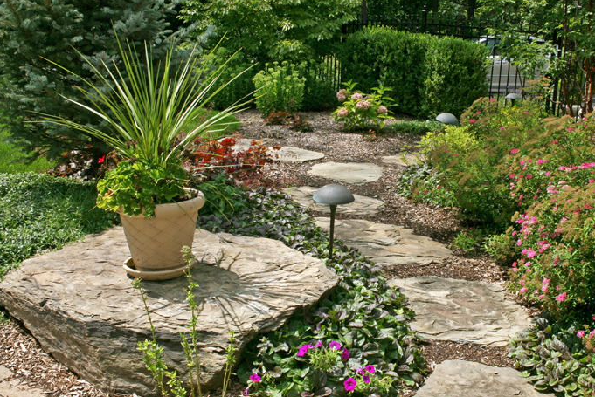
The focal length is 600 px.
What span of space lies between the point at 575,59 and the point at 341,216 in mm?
4912

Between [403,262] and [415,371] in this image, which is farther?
[403,262]

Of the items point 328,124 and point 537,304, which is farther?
point 328,124

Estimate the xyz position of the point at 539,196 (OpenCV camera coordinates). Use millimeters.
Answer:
(1712, -12, 4094)

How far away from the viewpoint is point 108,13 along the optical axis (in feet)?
15.3

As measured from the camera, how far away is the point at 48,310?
10.6 feet

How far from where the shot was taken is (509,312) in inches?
146

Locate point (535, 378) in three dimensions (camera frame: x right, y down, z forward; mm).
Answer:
(1229, 932, 2996)

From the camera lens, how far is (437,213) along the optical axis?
5.58m

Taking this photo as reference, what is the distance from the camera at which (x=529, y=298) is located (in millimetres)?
3586

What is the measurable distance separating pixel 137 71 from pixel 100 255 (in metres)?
1.64

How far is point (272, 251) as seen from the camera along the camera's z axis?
12.7ft

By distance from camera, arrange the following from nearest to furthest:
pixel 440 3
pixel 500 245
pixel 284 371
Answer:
pixel 284 371
pixel 500 245
pixel 440 3

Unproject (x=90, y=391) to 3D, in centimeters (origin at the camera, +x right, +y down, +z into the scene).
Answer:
(-100, 94, 302)

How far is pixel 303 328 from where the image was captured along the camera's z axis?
124 inches

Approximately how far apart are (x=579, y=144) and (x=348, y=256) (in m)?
1.89

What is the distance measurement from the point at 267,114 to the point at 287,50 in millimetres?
1436

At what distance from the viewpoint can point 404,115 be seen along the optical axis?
10494mm

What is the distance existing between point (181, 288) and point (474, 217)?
115 inches

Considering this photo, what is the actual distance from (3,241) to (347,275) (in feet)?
7.41

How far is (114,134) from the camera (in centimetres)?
488

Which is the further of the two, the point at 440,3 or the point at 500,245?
the point at 440,3

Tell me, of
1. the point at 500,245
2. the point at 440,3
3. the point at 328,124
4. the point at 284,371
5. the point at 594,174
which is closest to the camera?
the point at 284,371
